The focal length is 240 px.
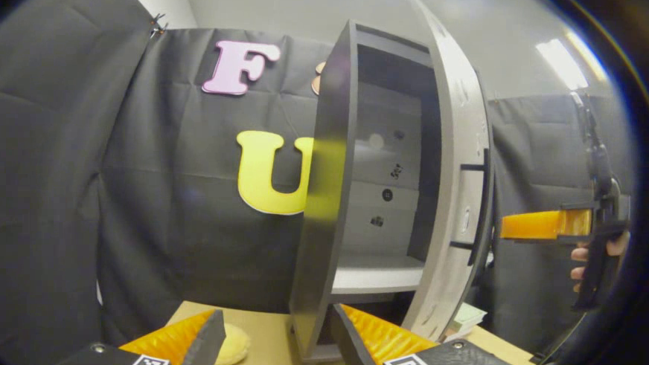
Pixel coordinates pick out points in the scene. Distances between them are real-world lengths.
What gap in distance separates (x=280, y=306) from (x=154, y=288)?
52.1 cm

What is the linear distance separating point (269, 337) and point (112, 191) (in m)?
0.843

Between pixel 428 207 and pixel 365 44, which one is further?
pixel 428 207

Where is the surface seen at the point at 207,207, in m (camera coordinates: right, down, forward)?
(-0.413, 0.100, 0.765)

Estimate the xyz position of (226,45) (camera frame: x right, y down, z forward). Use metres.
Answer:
(-0.417, -0.751, 0.884)

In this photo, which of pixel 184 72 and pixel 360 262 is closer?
pixel 360 262

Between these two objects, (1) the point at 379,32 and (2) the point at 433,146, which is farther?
(2) the point at 433,146

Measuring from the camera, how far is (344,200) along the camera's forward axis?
43.6cm

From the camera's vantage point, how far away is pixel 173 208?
73.5cm

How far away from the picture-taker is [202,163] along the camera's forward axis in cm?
78.4

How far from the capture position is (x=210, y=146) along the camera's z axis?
806mm

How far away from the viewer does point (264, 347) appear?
56.9 centimetres

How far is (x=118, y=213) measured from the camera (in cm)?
63.2

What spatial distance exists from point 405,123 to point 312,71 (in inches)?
20.78

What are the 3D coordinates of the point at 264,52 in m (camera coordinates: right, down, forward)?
(-0.248, -0.713, 0.956)

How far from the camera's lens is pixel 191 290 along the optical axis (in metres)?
0.729

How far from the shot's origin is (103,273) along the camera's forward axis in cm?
56.2

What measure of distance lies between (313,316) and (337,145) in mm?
421

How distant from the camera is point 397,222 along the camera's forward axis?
2.594ft

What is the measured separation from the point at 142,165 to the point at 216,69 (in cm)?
56.3

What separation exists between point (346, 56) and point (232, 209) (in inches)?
26.30
